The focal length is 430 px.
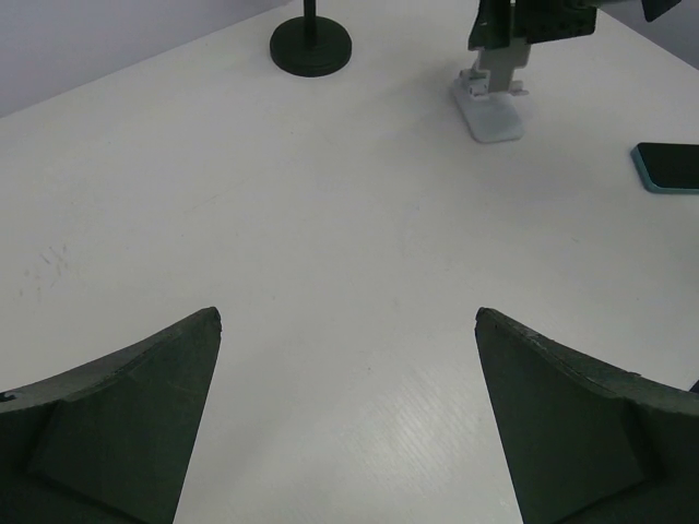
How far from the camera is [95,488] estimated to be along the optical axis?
0.078 m

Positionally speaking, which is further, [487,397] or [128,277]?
[128,277]

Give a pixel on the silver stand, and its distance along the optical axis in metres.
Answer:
(497, 109), 0.546 metres

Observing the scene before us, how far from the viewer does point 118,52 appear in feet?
1.776

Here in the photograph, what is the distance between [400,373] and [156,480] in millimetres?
298

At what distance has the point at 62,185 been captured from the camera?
1.531 feet

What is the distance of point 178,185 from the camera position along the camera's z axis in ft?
1.550

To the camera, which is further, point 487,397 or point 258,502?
point 487,397

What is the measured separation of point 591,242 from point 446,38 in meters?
0.362

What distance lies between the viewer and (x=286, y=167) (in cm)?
48.9

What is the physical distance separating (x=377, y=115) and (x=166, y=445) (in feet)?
1.623

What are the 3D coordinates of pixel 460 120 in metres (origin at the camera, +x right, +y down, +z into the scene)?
(0.135, -0.186, 0.536)

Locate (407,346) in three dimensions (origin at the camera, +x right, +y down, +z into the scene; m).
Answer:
(0.051, 0.072, 0.395)

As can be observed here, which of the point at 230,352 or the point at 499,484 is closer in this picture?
the point at 499,484

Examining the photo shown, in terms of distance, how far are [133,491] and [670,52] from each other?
2.691 ft

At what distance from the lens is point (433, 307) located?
1.360 ft

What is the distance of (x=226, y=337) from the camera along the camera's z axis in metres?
0.392

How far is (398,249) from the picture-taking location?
444mm
